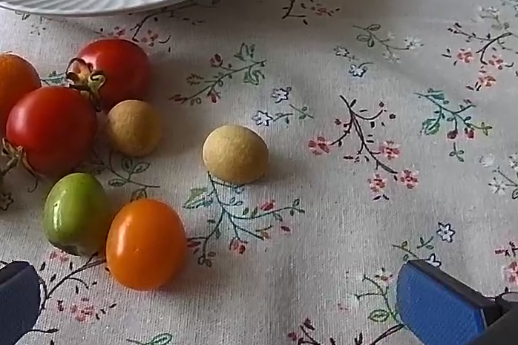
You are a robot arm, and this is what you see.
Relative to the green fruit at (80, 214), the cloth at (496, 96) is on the right in the image.
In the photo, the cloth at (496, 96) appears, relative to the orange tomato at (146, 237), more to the right.
